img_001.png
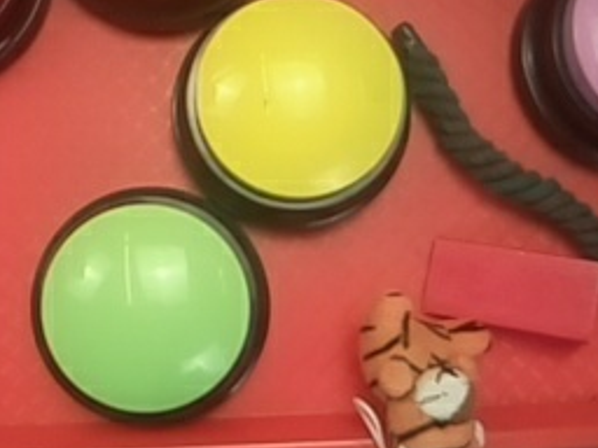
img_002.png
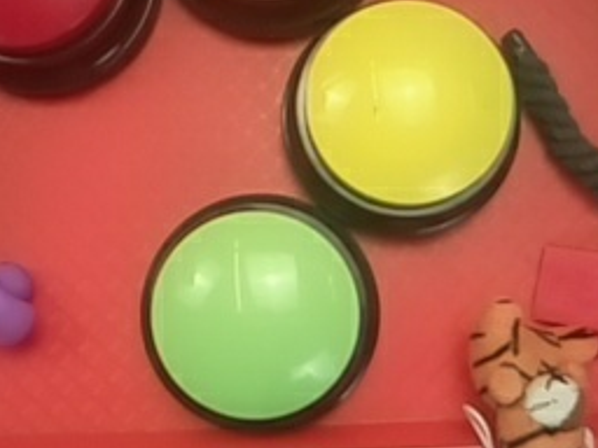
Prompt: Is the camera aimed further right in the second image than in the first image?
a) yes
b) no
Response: b)

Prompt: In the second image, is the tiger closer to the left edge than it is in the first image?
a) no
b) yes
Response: a)

